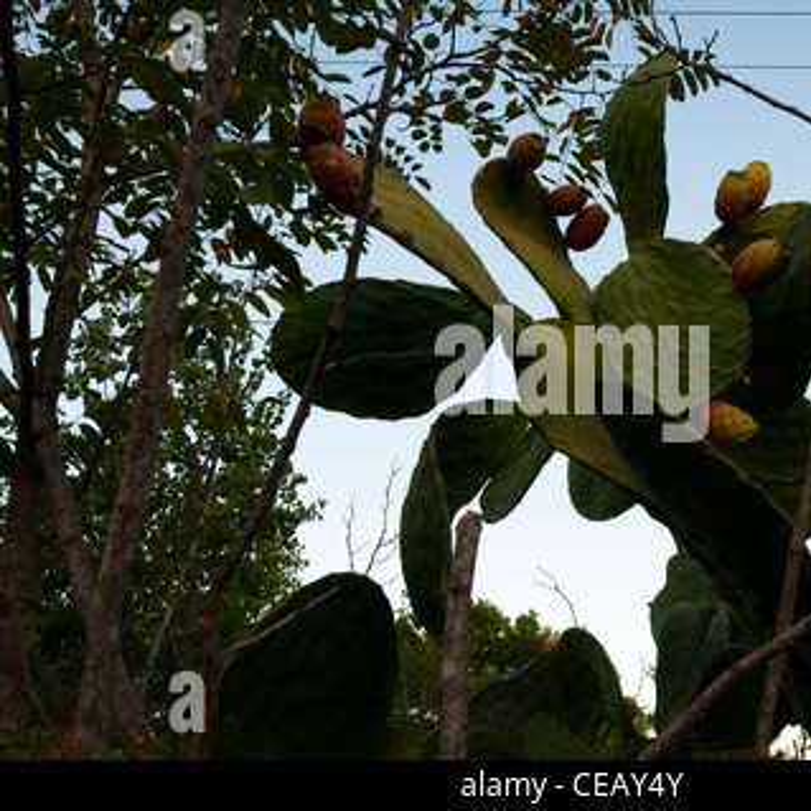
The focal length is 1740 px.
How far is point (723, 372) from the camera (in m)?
1.99
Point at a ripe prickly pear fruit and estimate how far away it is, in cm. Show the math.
Pixel: (334, 176)
Endpoints: (316, 146), (352, 212)
Span in the image = √((352 − 316)² + (212 − 146)²) = 75 px
Physical span ≈ 8.5 cm
Distance = focal length × physical span ÷ span in the image = 1740 × 8.5 ÷ 75 = 197.2 cm
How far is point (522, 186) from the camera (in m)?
2.33
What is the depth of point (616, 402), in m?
1.68
